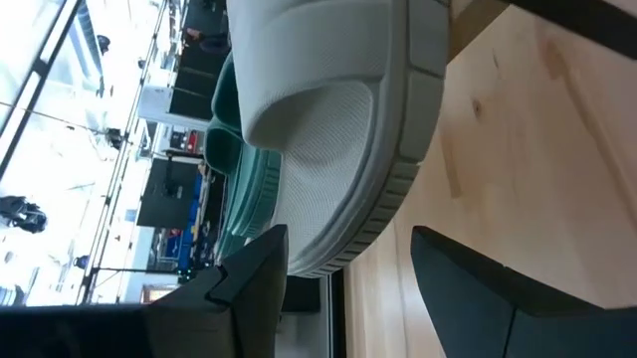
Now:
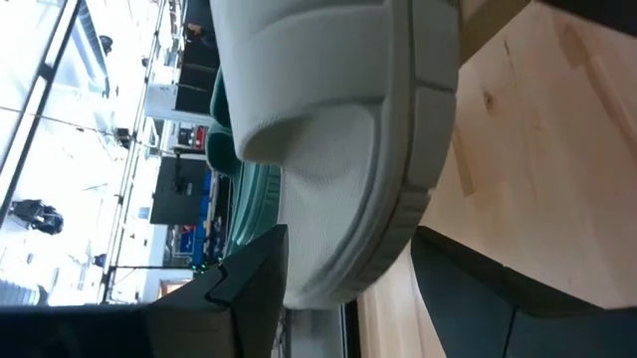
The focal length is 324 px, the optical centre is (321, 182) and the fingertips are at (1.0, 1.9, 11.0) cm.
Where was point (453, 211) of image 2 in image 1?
[443, 211]
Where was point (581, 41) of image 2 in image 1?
[561, 55]
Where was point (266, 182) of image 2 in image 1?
[264, 173]
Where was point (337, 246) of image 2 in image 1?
[333, 215]
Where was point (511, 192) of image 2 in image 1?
[495, 194]
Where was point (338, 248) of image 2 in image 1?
[331, 219]
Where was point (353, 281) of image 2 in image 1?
[338, 254]
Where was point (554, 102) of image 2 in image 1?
[537, 111]
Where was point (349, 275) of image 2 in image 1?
[335, 249]
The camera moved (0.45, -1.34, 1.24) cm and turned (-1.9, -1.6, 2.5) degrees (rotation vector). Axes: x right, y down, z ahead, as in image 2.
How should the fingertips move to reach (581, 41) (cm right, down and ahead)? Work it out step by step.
Match in image 1: (561, 55)
Lens distortion: small, but there's too little parallax to triangulate reliably
Depth by eye ~ 21.5 cm
Right of the camera ~ 17.5 cm
Down from the camera ~ -9.5 cm
Offset = (right, down, depth) - fingertips = (17.5, -9.5, 21.5) - (1.0, 1.9, 11.0) = (16.5, -11.4, 10.5) cm
Between the fingers? no
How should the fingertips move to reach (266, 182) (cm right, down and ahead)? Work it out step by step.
Match in image 1: (264, 173)
Lens distortion: small
Corrected for the turn = (264, 173) rotated by (1.9, 1.6, -2.5) degrees = (273, 165)
Disparity in y = 165 - 182 = -17 px
Pixels from centre = 165 - 182 = -17 px
Depth = (focal length * move down - pixels from centre * move ahead) / disparity = (324 * (-1.34) - (-17) * 1.24) / (-17) = (-434.16 - (-21.08)) / (-17) = -413.08 / (-17) = 24.3 cm
Right of the camera = (x - centre x) * depth / focal length = (266 - 321) * 24.3 / 324 = -4.1 cm
Down from the camera = (y - centre y) * depth / focal length = (182 - 182) * 24.3 / 324 = 0.0 cm
Offset = (right, down, depth) - fingertips = (-4.1, 0.0, 24.3) - (1.0, 1.9, 11.0) = (-5.1, -1.9, 13.3) cm
Between the fingers? no
